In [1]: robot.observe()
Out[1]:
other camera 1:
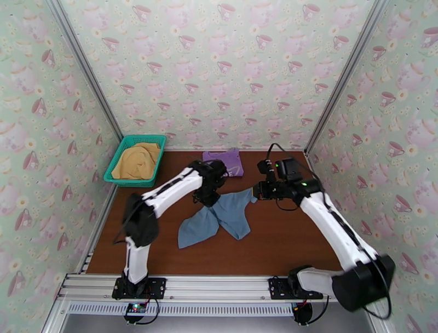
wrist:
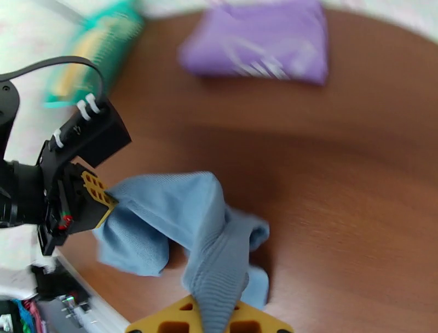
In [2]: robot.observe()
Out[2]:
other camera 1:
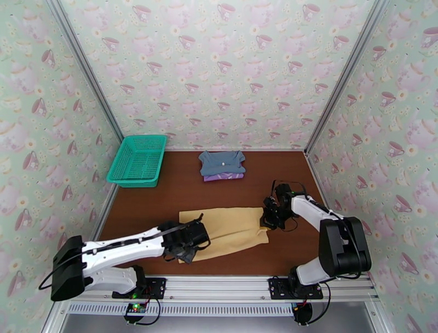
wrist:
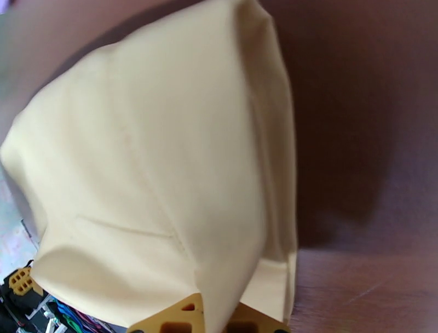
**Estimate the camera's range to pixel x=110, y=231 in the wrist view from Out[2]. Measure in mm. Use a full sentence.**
The range from the camera to pixel x=110, y=231 in the wrist view from Out[2] is 144 mm.

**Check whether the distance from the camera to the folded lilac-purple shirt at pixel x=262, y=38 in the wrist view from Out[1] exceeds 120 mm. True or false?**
True

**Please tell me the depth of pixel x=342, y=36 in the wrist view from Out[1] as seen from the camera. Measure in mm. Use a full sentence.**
In camera coordinates, pixel x=342, y=36 in the wrist view from Out[1] has a depth of 272 mm.

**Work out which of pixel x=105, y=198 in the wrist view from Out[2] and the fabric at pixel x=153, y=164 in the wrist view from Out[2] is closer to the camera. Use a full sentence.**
Of pixel x=105, y=198 in the wrist view from Out[2] and the fabric at pixel x=153, y=164 in the wrist view from Out[2], the one in front from the camera's view is the fabric at pixel x=153, y=164 in the wrist view from Out[2].

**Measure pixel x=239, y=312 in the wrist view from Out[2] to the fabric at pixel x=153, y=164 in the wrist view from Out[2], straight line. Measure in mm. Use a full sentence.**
The direct distance between pixel x=239, y=312 in the wrist view from Out[2] and the fabric at pixel x=153, y=164 in the wrist view from Out[2] works out to 69 mm.

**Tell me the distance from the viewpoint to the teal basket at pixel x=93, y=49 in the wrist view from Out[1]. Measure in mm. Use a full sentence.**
The teal basket at pixel x=93, y=49 in the wrist view from Out[1] sits 472 mm from the camera.

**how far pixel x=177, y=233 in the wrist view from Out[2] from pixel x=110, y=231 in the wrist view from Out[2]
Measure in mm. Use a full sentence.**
The 3D distance between pixel x=177, y=233 in the wrist view from Out[2] and pixel x=110, y=231 in the wrist view from Out[2] comes to 62 mm.

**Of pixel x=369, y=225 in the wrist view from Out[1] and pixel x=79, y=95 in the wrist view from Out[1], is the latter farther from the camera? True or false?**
True

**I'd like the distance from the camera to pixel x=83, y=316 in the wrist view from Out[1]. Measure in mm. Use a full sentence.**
Pixel x=83, y=316 in the wrist view from Out[1] has a depth from the camera of 429 mm.

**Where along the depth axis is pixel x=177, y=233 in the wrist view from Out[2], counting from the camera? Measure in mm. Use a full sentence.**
The z-distance from the camera to pixel x=177, y=233 in the wrist view from Out[2] is 111 mm.

